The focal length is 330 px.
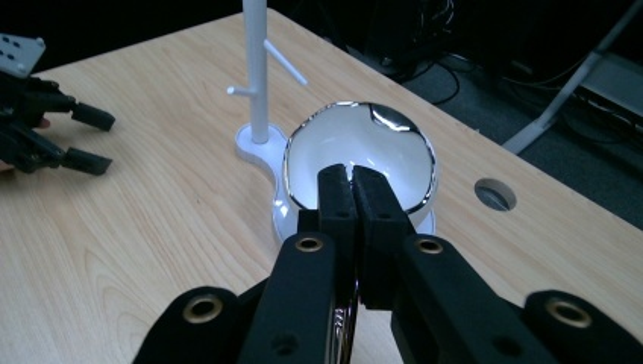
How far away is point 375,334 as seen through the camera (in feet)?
0.913

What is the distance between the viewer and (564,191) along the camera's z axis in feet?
1.316

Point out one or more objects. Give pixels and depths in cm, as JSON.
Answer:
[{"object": "bowl", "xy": [357, 155], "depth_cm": 34.2}]

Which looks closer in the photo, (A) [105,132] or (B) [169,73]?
(A) [105,132]

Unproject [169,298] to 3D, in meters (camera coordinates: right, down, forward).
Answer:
(-0.131, 0.101, 0.283)

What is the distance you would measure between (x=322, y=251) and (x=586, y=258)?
1.291 feet

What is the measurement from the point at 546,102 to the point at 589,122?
0.669 ft

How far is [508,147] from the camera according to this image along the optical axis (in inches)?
53.32

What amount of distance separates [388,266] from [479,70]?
1.980m

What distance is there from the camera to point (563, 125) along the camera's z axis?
5.025 ft

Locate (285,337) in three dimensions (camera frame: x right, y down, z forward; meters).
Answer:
(-0.005, 0.024, 0.050)

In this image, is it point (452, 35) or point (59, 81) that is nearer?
point (59, 81)

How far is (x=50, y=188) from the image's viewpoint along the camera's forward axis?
0.344 meters

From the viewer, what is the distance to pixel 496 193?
0.403m

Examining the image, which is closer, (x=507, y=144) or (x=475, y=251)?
(x=475, y=251)

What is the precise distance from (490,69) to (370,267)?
1673 mm

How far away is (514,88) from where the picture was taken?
1.689 metres

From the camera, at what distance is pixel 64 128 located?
1.315 ft
